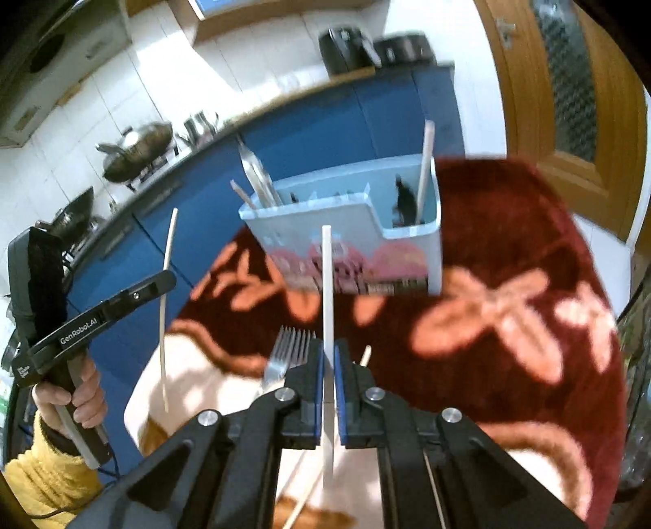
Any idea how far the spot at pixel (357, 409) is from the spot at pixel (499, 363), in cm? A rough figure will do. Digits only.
15
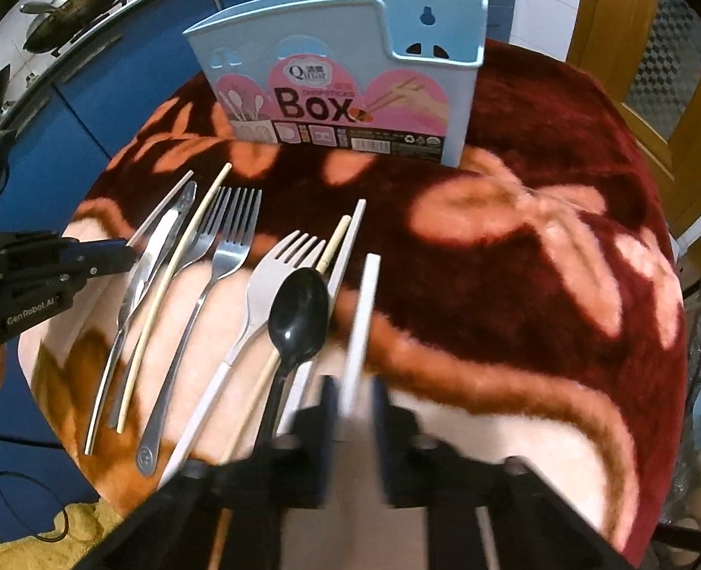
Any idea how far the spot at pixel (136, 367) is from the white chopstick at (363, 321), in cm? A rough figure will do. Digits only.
14
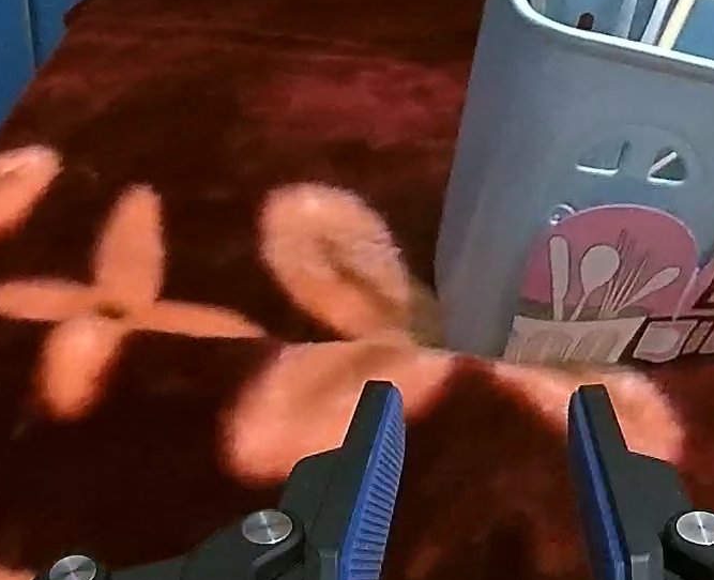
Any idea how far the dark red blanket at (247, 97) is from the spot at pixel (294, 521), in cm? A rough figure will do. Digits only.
24
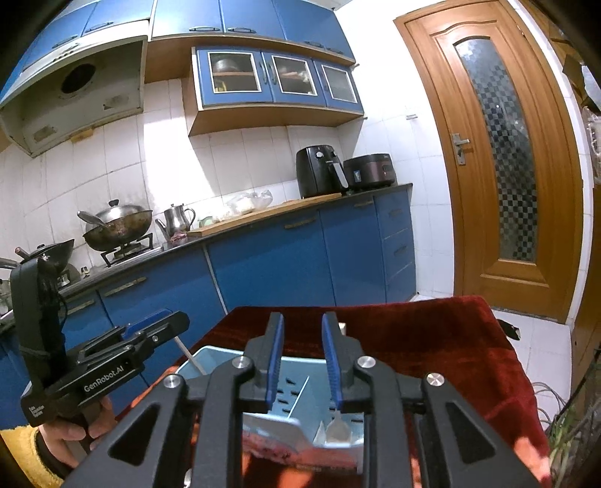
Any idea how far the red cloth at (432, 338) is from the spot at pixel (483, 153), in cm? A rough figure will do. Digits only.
117
